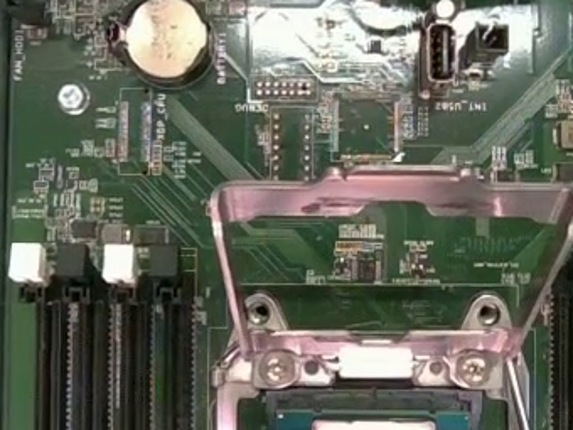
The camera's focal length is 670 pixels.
If you measured straight from point (467, 218) to point (177, 122) with a ruler, what would you get? Roughly is fine. Reply in plain English.
=> Estimated: 8 centimetres.
Give me the range from the camera to point (127, 174). Roughly is fine. Reply in plain English.
=> I'd say 17 centimetres.
Depth of point (467, 218) from the viewer? Roughly is fine. Reply in plain English.
=> The camera is 16 centimetres from point (467, 218).
Is point (29, 209) at less than 8 centimetres from the camera? Yes or no?
=> No.
